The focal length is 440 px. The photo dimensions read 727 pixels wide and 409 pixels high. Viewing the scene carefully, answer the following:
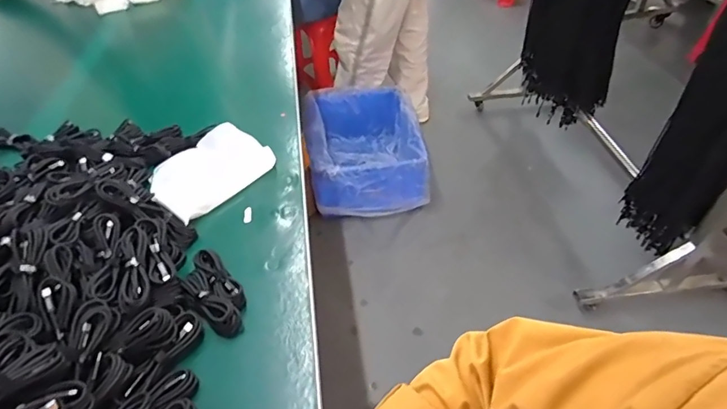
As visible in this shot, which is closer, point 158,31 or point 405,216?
point 158,31

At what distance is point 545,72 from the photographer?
168.3 cm

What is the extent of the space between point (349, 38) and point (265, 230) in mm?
1292

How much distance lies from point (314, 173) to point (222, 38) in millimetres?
554

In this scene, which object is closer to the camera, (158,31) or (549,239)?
(158,31)

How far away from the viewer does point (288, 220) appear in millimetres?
646

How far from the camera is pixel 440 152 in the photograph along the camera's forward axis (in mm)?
1974

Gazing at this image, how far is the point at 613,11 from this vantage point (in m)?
1.416

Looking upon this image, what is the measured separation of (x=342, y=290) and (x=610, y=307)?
0.852 meters

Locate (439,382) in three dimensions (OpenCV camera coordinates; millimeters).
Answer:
(64, 151, 372)

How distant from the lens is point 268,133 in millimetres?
1787

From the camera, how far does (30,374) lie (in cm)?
39.8

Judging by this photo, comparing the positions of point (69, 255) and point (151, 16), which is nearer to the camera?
point (69, 255)

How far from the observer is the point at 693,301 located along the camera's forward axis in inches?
52.07

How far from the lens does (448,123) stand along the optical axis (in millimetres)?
2075

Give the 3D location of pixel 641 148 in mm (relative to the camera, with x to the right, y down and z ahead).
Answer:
(1404, -284, 2226)

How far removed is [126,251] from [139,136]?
31.0 cm

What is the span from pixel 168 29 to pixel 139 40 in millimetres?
96

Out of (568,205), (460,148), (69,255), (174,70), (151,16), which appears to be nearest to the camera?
(69,255)

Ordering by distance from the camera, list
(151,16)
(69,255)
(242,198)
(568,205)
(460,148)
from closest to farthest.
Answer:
1. (69,255)
2. (242,198)
3. (151,16)
4. (568,205)
5. (460,148)

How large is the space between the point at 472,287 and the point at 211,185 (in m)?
1.029

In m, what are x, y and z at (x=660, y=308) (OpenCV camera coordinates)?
(0.895, 0.313, 1.330)

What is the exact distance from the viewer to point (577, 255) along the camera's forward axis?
1.471 m
